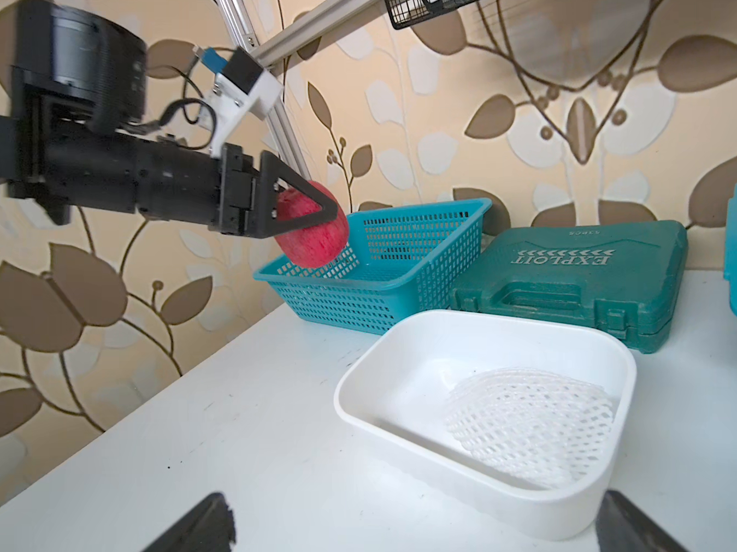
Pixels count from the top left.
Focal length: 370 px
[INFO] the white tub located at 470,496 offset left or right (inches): 2 right
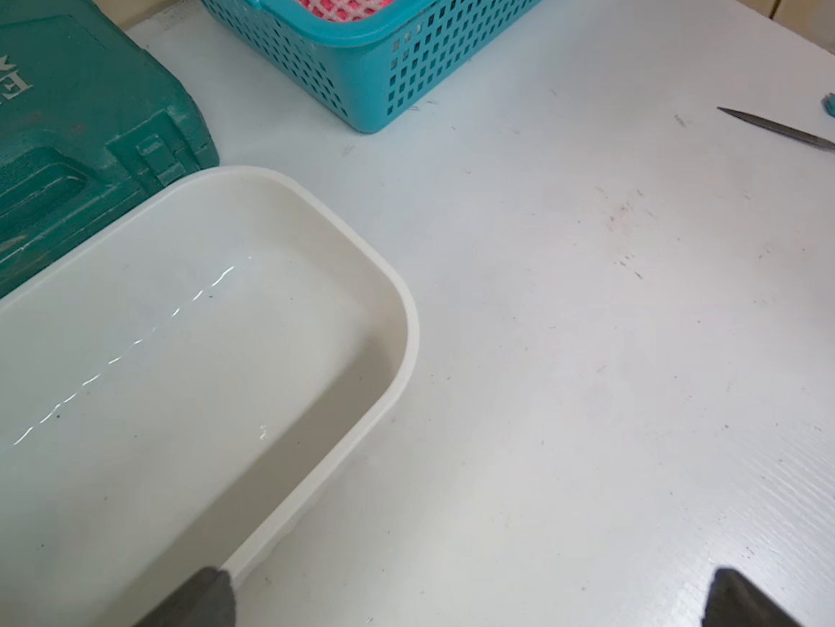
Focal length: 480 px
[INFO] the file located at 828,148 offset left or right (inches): 11 right
